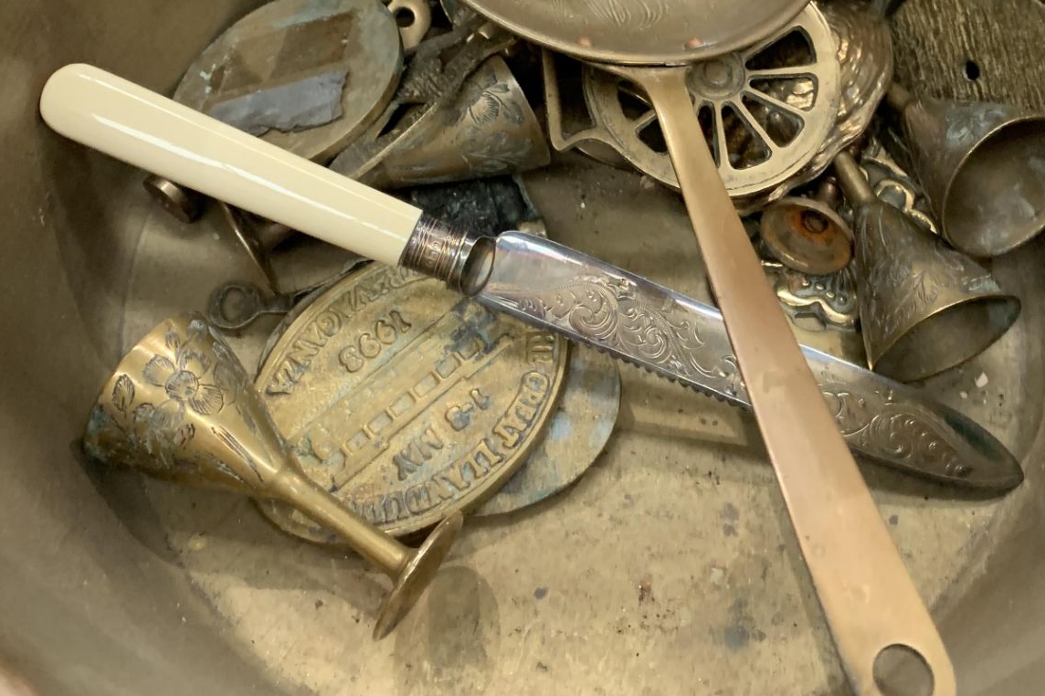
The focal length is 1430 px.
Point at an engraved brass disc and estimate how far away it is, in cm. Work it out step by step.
Pixel: (407, 397)
Endpoints: (271, 415), (562, 380)
Apparent size = sqrt((562 - 271)**2 + (415 - 380)**2) = 293 px
Real size ~ 7.2 cm
Distance from the camera = focal length * real size / apparent size = 1430 * 7.2 / 293 = 35.1 cm
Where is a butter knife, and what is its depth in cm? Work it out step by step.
Pixel: (510, 277)
Endpoints: (47, 87), (1015, 473)
Apparent size = sqrt((1015 - 47)**2 + (473 - 87)**2) = 1042 px
Real size ~ 23.6 cm
Distance from the camera = focal length * real size / apparent size = 1430 * 23.6 / 1042 = 32.4 cm
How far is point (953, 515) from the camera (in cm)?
35.3
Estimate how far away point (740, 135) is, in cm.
36.5
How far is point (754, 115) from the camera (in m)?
0.36
